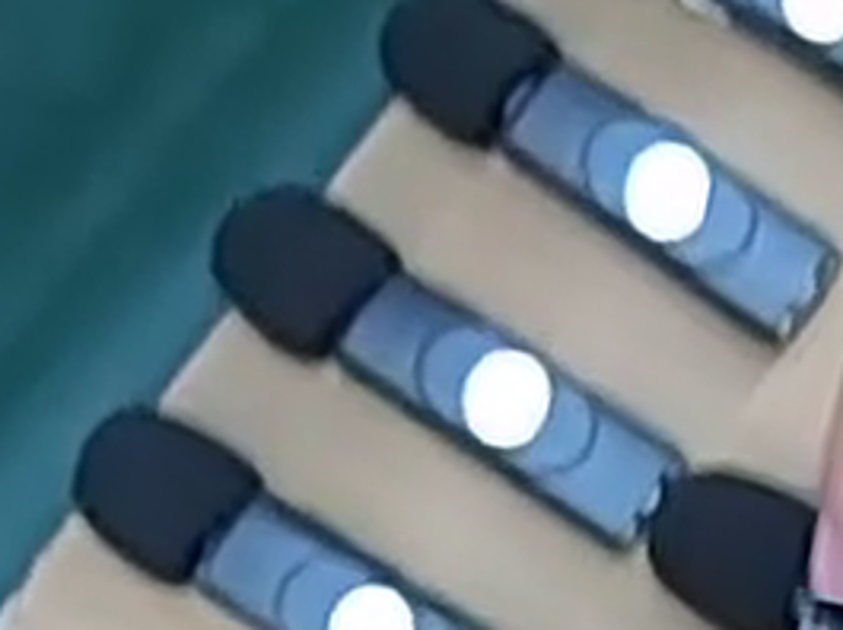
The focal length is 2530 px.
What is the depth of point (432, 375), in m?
0.314
